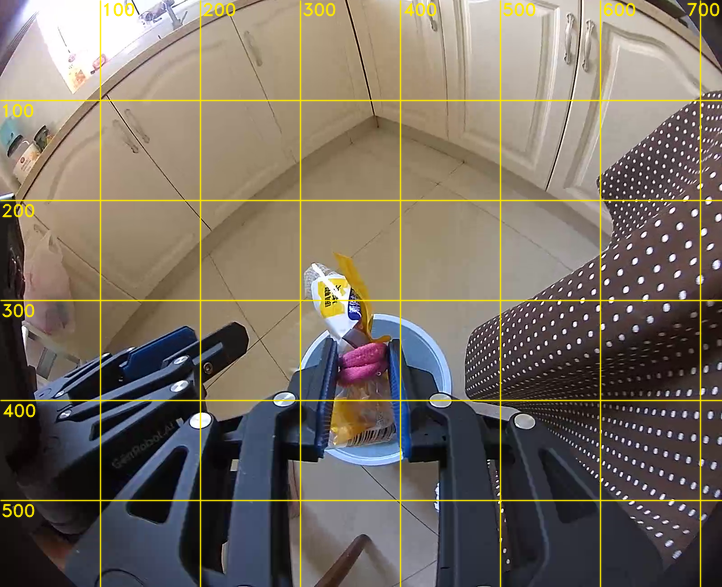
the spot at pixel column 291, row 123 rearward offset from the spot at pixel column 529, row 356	0.70 meters.
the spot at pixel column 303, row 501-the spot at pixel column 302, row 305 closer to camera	The spot at pixel column 303, row 501.
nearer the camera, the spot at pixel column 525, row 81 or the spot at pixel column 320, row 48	The spot at pixel column 525, row 81.
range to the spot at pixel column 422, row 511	0.47 meters.
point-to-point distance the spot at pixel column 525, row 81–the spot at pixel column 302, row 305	0.90 meters.
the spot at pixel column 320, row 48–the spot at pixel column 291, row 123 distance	0.32 meters.
